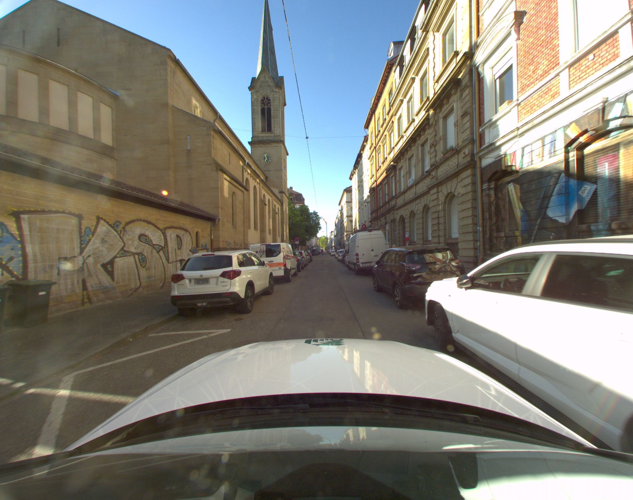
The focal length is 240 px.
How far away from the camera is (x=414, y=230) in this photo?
1577cm

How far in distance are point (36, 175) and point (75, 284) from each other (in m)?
2.69

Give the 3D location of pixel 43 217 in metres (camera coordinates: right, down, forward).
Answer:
(-6.46, -0.72, 5.51)

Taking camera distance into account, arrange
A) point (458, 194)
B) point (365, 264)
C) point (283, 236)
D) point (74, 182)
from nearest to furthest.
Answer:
1. point (74, 182)
2. point (458, 194)
3. point (365, 264)
4. point (283, 236)

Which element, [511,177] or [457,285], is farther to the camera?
[511,177]

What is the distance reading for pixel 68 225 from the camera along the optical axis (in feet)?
19.8

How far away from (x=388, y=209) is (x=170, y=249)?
16145 millimetres

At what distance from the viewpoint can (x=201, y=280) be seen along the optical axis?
5136 mm

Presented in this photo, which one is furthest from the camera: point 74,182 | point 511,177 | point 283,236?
point 283,236

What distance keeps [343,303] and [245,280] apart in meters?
2.80

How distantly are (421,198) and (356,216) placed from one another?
27075 millimetres

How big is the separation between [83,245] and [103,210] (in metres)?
1.23

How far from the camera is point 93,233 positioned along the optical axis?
6.71 meters

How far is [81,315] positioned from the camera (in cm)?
565

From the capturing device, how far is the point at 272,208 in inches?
1211

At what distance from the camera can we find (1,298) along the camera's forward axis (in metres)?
4.40

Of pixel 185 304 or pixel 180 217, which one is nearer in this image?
pixel 185 304

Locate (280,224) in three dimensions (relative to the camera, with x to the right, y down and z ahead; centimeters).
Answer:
(-621, -356, 3619)

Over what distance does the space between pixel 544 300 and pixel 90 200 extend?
31.9 feet

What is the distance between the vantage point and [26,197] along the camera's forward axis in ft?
17.1

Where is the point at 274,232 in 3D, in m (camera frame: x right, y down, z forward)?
(-6.08, -2.09, 30.81)

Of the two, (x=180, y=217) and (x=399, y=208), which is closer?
(x=180, y=217)

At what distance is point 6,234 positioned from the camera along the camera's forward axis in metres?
4.85
